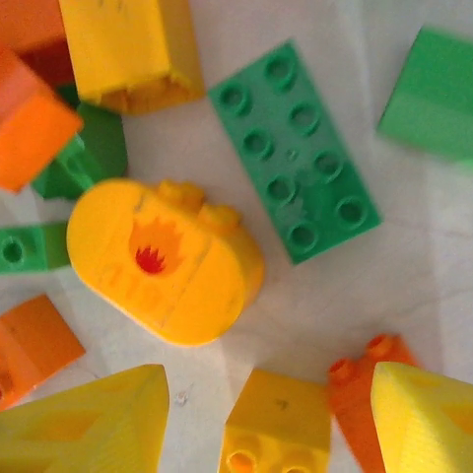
Query: how much to move the arm left or right and up or down so it lines up with the orange studded brick near [358, 389]
(in centimetres)
Result: 3.0 right / 2.7 down
Query: I need the offset from my fingertips to the small yellow studded brick near [277, 429] along my own left/right, up/down and forward/back axes. (in centimetres)
Result: 0.3 right / 3.0 down / 1.1 forward
Query: Before approaching the flat green two-by-four plate near [296, 150], how far must I move horizontally and vertically to be lined up, in centimetres?
Result: 0.9 right / 4.4 up
Query: How far ahead of the fingertips is the flat green two-by-four plate near [296, 150], measured along the gripper's pointing direction, in centimetres?
Result: 5.1
